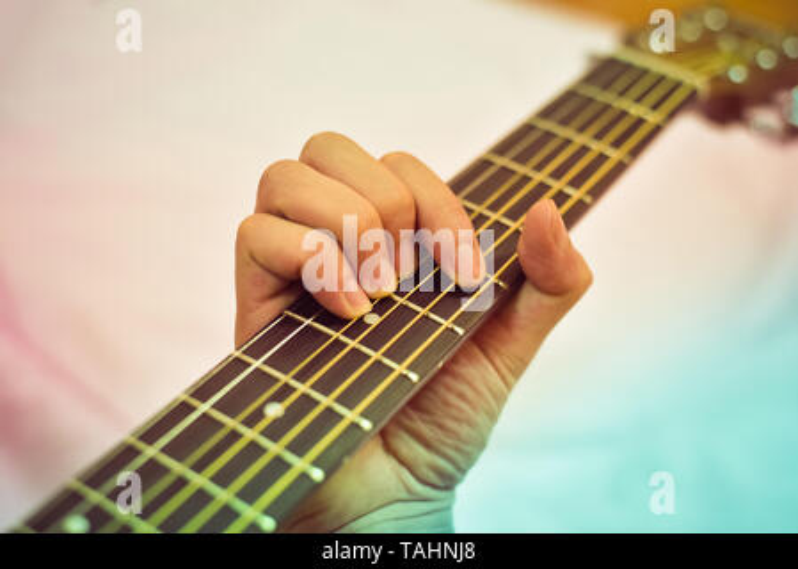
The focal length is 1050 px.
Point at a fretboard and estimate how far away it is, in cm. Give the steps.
Pixel: (368, 354)
Edges: (22, 530), (678, 77)
Size in the image = sqrt((678 - 22)^2 + (530 - 77)^2) = 797 px
Actual size: about 30.0 cm
Depth = focal length * actual size / size in the image = 1050 * 30.0 / 797 = 39.5 cm
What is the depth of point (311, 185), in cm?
43.0
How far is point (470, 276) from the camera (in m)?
0.43
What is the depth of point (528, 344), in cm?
48.2
